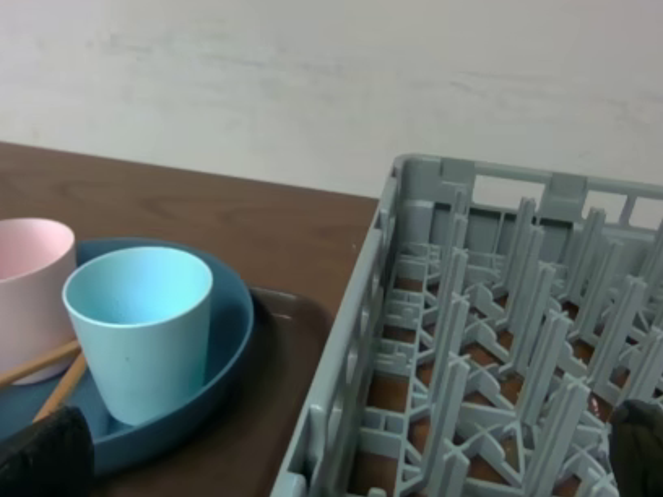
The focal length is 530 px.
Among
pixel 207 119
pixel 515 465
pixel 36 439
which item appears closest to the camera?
pixel 36 439

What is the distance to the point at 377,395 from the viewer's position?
0.329 metres

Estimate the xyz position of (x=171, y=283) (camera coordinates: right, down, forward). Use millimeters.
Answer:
(-94, 20, 310)

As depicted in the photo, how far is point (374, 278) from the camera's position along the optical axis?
31.1 cm

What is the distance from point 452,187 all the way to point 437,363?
7.23 inches

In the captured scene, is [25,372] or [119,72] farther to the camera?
[119,72]

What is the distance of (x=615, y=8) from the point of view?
1.556ft

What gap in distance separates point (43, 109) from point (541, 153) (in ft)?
1.979

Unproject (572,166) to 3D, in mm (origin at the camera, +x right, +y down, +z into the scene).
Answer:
(251, -85, 544)

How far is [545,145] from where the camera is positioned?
1.777ft

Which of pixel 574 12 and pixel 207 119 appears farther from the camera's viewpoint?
pixel 207 119

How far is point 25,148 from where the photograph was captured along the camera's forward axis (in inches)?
27.46

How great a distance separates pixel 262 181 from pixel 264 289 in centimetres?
25.0

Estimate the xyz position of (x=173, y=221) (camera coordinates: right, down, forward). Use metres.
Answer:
(-0.162, -0.027, 0.542)

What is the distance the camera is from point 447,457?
20.3 cm

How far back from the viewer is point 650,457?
0.083m

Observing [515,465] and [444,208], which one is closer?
[515,465]

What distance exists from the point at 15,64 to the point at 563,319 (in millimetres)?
686

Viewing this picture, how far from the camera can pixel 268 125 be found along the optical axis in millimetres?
608

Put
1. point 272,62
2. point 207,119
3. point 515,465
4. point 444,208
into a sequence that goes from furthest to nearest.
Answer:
point 207,119 > point 272,62 > point 444,208 > point 515,465

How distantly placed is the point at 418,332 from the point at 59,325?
231 millimetres

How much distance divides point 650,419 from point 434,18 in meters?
0.500

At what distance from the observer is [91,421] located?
306mm
